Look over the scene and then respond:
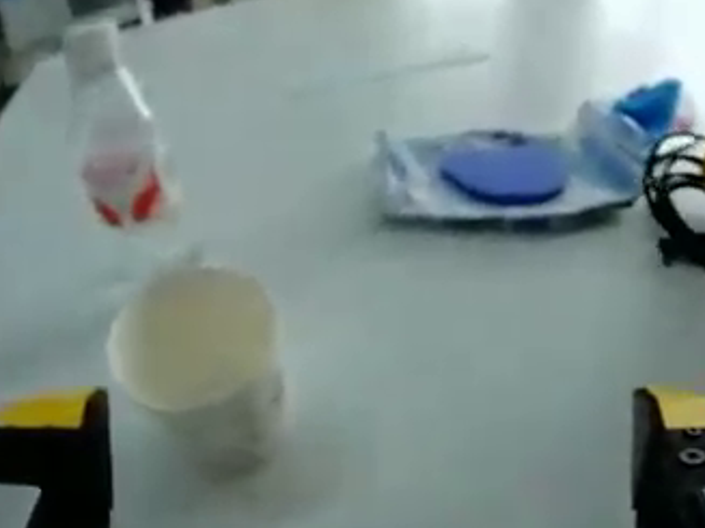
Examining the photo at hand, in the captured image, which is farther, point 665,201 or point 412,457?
point 665,201

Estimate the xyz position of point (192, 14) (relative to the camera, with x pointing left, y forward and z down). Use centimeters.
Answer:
(36.8, 87.3, -55.0)

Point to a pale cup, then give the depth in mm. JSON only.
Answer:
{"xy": [199, 360], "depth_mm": 171}

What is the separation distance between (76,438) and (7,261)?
0.345 meters

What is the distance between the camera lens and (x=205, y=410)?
15.1cm

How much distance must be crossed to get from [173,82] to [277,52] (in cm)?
16.2

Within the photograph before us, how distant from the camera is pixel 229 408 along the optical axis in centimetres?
15.8

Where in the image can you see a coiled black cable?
[699,205]

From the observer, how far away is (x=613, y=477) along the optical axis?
7.18 inches

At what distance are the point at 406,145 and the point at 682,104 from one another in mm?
409

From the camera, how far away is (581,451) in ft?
0.644

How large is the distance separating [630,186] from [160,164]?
0.333m

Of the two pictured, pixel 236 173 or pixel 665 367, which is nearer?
pixel 665 367

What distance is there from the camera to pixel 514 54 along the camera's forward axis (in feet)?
1.876

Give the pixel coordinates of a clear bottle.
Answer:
[117, 145]

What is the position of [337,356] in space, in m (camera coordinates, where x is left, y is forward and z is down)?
(0.009, 0.253, 0.052)

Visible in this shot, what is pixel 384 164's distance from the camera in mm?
351

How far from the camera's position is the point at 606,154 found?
34.4 centimetres

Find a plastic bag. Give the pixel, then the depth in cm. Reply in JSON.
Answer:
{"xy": [415, 184], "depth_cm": 34.3}

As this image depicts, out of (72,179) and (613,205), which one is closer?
(613,205)

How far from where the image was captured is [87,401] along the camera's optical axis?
0.093 metres
